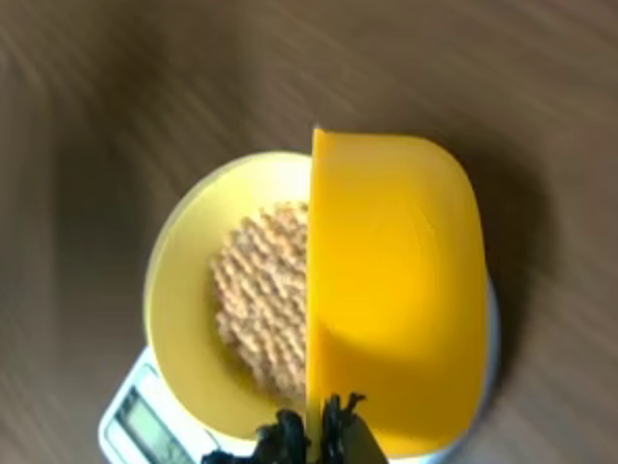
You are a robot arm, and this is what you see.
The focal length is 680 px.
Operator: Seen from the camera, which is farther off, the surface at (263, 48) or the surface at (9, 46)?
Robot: surface at (9, 46)
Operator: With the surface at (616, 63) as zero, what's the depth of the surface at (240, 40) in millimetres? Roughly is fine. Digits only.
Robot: 98
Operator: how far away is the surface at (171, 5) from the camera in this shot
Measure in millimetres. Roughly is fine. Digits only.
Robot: 441
